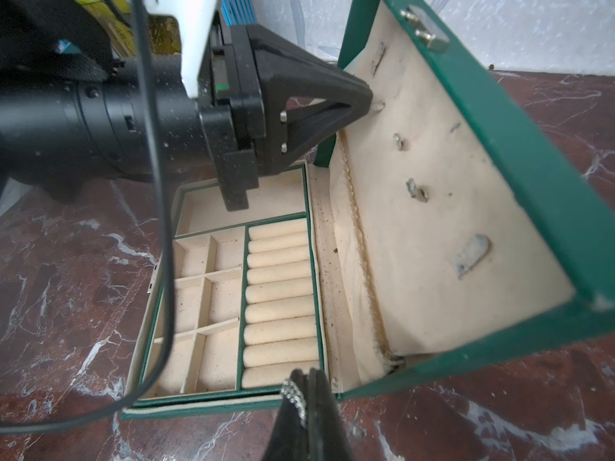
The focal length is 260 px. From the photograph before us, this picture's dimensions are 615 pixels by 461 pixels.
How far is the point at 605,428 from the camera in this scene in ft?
0.621

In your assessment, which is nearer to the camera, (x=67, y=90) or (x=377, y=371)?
(x=67, y=90)

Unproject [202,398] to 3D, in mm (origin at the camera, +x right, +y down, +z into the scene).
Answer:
(-80, 119, 196)

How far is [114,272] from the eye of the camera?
353 mm

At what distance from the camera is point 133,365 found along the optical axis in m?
0.215

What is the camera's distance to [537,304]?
75mm

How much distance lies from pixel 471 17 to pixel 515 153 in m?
0.497

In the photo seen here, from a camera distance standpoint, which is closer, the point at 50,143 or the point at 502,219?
the point at 502,219

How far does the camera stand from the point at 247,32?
141 millimetres

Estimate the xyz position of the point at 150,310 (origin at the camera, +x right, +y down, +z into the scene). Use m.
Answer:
(-0.147, 0.070, 0.241)

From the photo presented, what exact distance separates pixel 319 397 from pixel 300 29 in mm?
647

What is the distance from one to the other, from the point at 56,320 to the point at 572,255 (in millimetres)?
479

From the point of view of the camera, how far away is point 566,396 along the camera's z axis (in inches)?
7.94

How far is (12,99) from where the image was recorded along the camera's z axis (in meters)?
0.119

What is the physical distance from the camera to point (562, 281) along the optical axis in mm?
69

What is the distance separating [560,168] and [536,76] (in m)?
0.467

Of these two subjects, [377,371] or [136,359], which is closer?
[377,371]

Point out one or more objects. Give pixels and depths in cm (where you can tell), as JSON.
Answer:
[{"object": "ring rolls", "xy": [281, 296]}, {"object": "jewelry chain", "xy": [293, 395]}, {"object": "jewelry box", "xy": [545, 179], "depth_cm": 6.6}]
